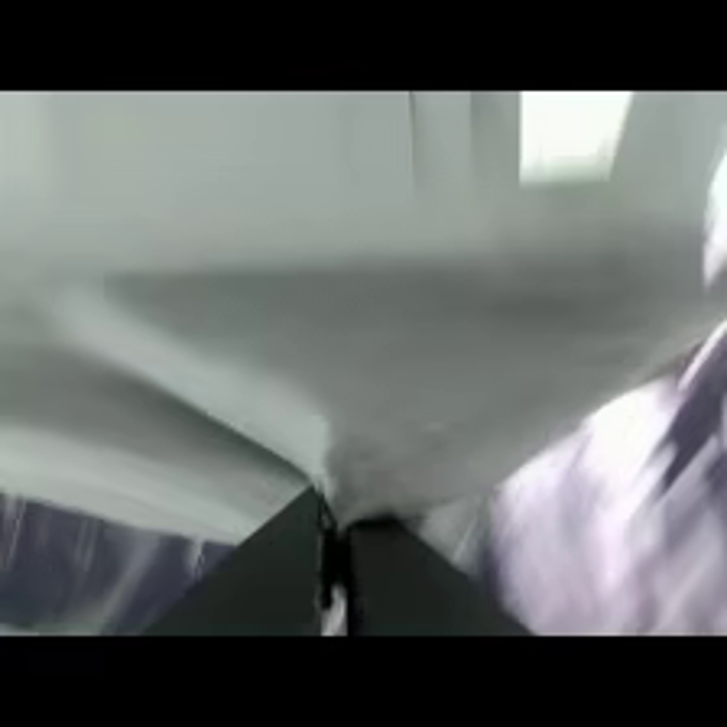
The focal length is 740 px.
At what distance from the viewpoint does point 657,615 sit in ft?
1.031

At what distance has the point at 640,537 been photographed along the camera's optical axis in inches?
12.10

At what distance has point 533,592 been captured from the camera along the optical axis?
337 mm

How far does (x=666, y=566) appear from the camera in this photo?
1.004ft

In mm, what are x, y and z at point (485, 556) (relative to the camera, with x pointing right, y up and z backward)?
(78, -70, -343)

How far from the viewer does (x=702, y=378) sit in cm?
27.6

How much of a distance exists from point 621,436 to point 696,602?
76 mm

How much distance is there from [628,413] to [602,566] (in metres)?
0.071

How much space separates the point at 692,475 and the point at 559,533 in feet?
0.197

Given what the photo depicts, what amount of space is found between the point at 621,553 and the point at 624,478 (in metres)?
0.034

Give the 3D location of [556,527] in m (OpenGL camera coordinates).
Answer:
(0.104, -0.054, -0.323)

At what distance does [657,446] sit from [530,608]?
0.098 m

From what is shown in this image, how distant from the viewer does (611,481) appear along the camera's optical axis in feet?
1.001

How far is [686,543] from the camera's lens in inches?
11.79

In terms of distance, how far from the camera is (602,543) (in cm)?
31.6

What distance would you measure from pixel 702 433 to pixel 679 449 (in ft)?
0.034

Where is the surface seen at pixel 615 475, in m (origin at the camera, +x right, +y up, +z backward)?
(0.122, -0.029, -0.304)

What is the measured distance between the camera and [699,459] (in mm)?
286
